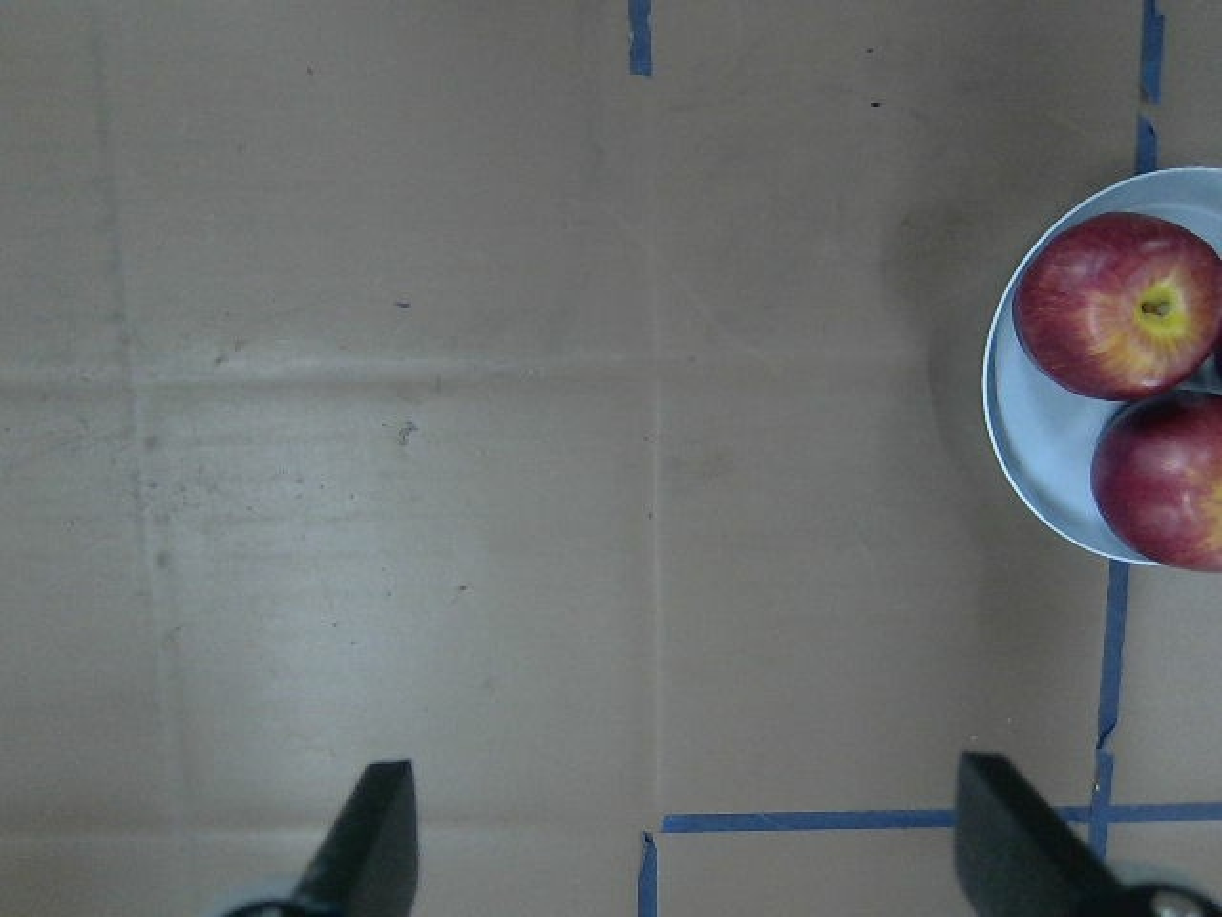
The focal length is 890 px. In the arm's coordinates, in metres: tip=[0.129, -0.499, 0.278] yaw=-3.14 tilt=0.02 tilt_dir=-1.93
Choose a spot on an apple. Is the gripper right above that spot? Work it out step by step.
Apple: pixel (1117, 304)
Where the gripper would land: (639, 531)
Offset right in the picture: about 0.190 m
Offset up in the picture: about 0.101 m
Picture right, in the arm's axes = (cos(yaw), sin(yaw)) = (cos(-3.14), sin(-3.14)) = (-1.000, -0.002)
Picture up, in the arm's axes = (-sin(yaw), cos(yaw)) = (0.002, -1.000)
Move = offset right * picture right + offset up * picture up = 0.190 * (-1.000, -0.002) + 0.101 * (0.002, -1.000) = (-0.190, -0.101) m
Goal = tip + move = (0.129, -0.499) + (-0.190, -0.101) = (-0.061, -0.600) m
Length of the move = sqrt((-0.190)^2 + (-0.101)^2) = 0.215 m
Lined up (within 0.02 m)? 0.215 >= 0.02, so no
